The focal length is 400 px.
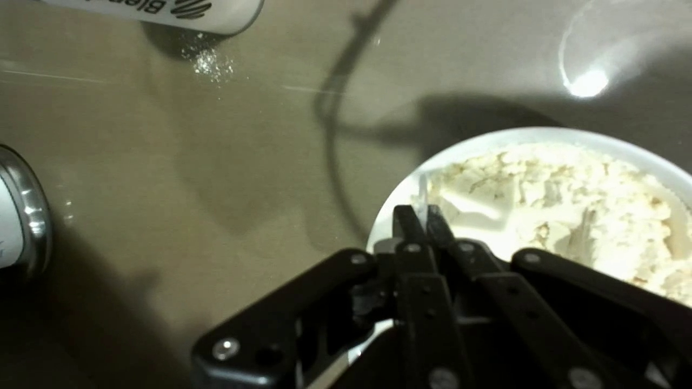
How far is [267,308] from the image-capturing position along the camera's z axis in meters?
0.10

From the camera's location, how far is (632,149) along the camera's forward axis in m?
0.15

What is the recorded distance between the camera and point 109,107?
38.2cm

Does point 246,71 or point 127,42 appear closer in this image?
point 246,71

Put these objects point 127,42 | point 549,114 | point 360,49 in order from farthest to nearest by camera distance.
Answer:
point 127,42
point 360,49
point 549,114

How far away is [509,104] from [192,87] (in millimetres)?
249

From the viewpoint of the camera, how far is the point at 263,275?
0.33m

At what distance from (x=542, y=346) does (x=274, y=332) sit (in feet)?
0.18

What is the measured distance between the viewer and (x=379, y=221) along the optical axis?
7.96 inches

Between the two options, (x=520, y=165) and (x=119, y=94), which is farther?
(x=119, y=94)

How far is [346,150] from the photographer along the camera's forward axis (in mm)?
280

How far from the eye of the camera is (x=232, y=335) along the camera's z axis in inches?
3.51

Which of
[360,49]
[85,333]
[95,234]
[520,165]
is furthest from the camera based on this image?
[85,333]

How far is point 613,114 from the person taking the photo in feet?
0.68

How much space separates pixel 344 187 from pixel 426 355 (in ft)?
0.71

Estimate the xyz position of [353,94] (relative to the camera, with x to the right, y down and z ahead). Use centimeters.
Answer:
(0.3, -6.9, 27.0)

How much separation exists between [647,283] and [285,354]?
0.517 ft

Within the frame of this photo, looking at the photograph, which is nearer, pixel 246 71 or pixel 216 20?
pixel 216 20

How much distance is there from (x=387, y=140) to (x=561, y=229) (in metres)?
0.12

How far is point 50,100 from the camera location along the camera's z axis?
0.42 metres

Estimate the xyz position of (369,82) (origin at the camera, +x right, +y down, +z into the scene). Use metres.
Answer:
(0.014, -0.075, 0.264)

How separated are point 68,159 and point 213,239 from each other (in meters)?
0.21

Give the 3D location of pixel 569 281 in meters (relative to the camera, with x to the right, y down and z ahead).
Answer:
(0.061, 0.024, 0.109)
